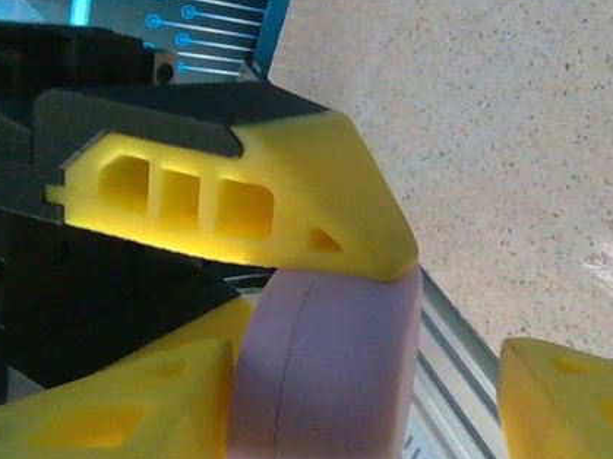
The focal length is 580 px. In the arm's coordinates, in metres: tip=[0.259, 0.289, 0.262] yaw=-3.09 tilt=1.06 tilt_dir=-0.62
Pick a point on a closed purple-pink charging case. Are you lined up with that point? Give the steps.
Closed purple-pink charging case: at (326, 383)
Going straight down, the gripper lands at: (366, 366)
Gap right in the picture ≈ 0.003 m
Gap up in the picture ≈ 0.000 m
Picture right, in the arm's axes = (cos(yaw), sin(yaw)) = (cos(-3.09), sin(-3.09)) = (-0.999, -0.052)
Picture up, in the arm's axes = (-sin(yaw), cos(yaw)) = (0.052, -0.999)
Move = gap right * picture right + gap up * picture up = 0.003 * (-0.999, -0.052) + 0.000 * (0.052, -0.999) = (-0.003, 0.000) m
Target = tip + move = (0.259, 0.289) + (-0.003, 0.000) = (0.256, 0.289) m
Length of the move = sqrt((-0.003)^2 + 0.000^2) = 0.003 m
Lined up (within 0.02 m)? 0.003 < 0.02, so yes
